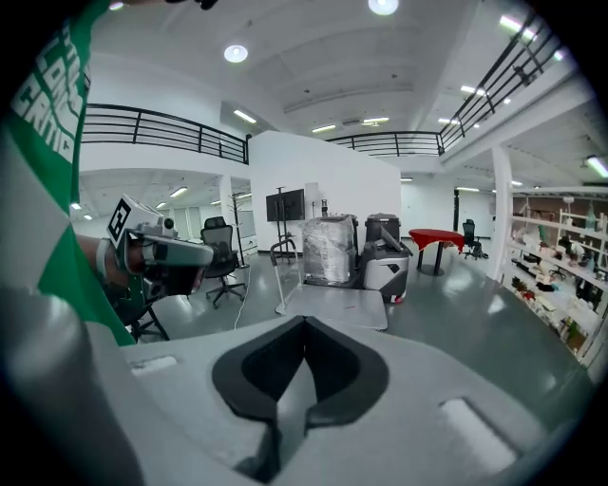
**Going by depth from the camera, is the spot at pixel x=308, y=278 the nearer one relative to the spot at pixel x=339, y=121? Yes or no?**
Yes

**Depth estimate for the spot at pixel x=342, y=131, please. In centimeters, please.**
615 centimetres

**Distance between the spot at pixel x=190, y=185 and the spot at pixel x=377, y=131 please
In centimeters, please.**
849 centimetres

